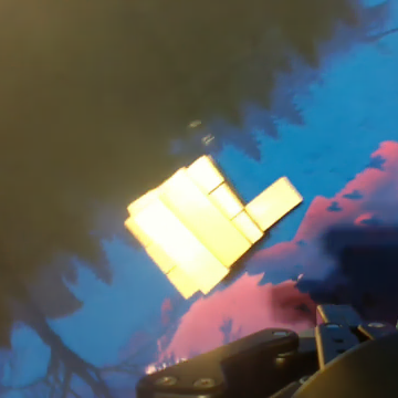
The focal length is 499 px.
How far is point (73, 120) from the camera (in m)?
0.437
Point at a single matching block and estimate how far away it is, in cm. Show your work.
Pixel: (274, 204)
Opposite edges: (263, 191), (283, 216)
Apparent size = √((283 - 263)² + (216 - 191)²) = 32 px
Real size ≈ 2.6 cm
Depth = focal length × real size / apparent size = 499 × 2.6 / 32 = 40.5 cm
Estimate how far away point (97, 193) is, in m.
0.440
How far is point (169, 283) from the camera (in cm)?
44.5
